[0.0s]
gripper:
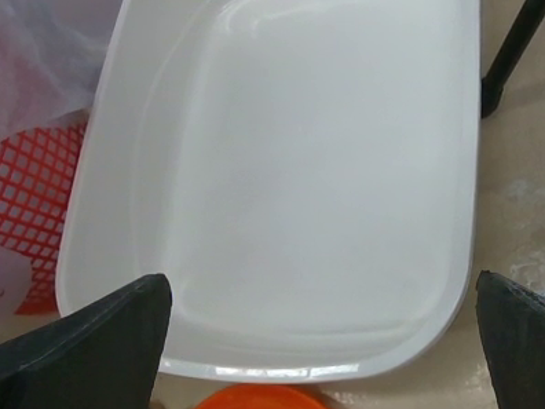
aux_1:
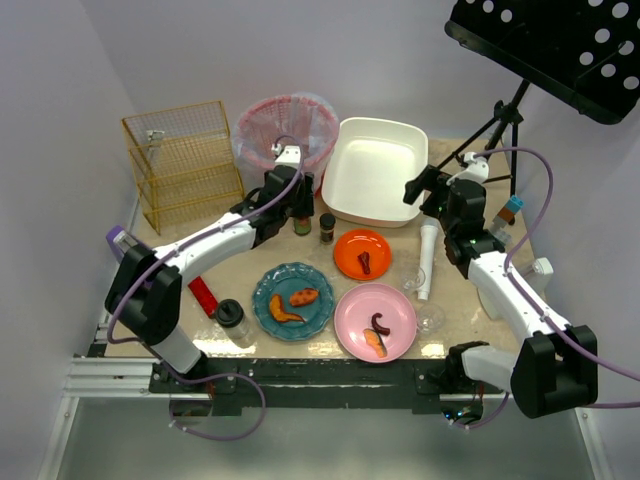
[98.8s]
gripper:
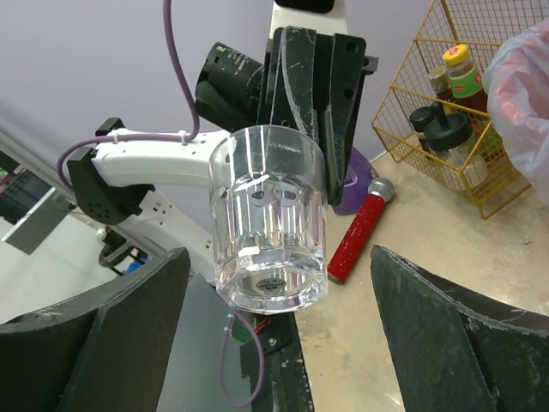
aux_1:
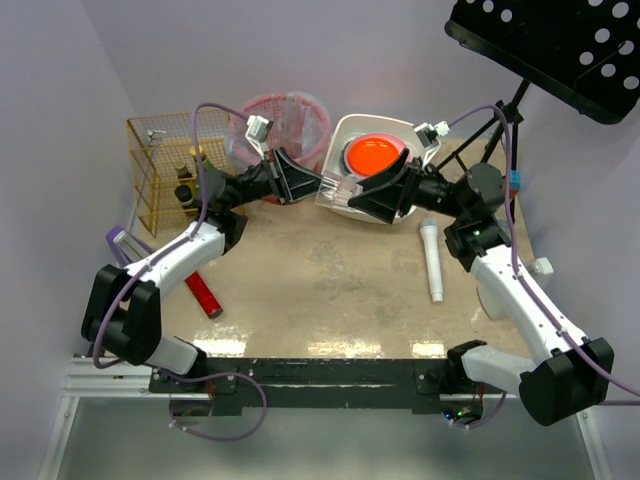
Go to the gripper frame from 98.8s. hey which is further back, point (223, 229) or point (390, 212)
point (390, 212)

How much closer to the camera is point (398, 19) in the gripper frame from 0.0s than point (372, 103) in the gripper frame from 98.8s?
35.9 centimetres

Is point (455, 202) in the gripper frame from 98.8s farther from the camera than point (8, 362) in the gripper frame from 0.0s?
yes

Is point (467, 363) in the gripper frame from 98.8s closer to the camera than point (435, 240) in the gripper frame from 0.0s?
yes

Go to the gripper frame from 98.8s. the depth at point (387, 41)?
69.9 centimetres

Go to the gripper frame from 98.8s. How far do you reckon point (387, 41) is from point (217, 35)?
34.9 centimetres

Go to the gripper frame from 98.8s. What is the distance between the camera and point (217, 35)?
65.2 centimetres

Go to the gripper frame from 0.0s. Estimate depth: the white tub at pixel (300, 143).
41.2 centimetres

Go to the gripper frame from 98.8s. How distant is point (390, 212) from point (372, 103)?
27.1 centimetres

